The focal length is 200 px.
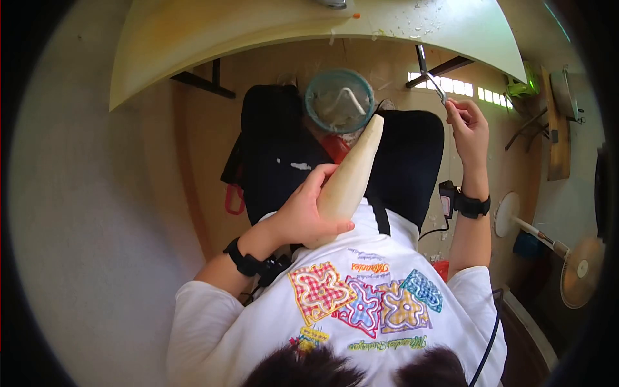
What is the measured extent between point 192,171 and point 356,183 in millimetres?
1054

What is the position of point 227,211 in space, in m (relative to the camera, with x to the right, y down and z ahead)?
(-0.466, 0.102, 1.067)

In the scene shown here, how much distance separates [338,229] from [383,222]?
5.10 inches

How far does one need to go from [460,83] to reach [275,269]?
1.370m

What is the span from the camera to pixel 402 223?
0.388 metres

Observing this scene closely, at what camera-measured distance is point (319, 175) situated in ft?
0.907

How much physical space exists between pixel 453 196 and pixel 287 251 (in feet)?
1.041

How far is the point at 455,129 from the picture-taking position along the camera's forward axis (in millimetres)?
238

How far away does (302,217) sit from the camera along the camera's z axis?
25.9 centimetres

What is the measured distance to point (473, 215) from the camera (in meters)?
0.250

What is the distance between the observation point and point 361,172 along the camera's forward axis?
25.0 cm

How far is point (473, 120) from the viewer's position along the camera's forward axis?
222 mm

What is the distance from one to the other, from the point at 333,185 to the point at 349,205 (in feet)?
0.114

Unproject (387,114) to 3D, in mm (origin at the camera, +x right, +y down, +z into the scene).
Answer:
(239, -240, 532)

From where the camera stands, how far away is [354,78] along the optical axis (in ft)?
2.108

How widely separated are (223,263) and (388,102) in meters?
0.985

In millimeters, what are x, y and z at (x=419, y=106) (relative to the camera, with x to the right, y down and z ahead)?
(605, -479, 882)

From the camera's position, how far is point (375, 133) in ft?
0.789
